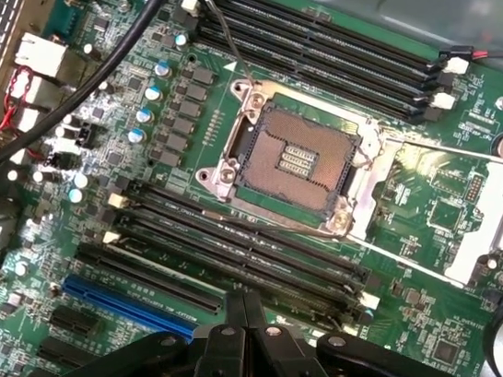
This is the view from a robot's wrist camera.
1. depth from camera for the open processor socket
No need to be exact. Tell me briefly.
About 21 cm from the camera.
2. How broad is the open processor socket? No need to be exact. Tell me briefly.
roughly 9 cm
